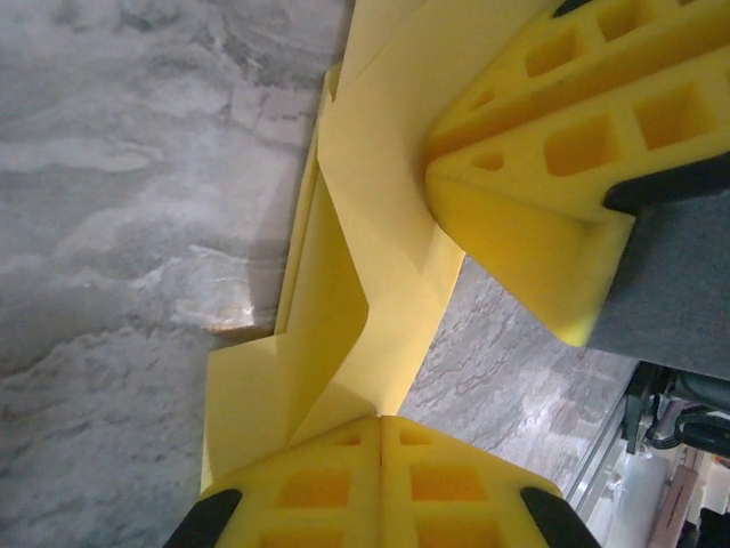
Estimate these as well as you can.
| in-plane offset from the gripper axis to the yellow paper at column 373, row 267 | Left by 0 cm, up by 4 cm. |
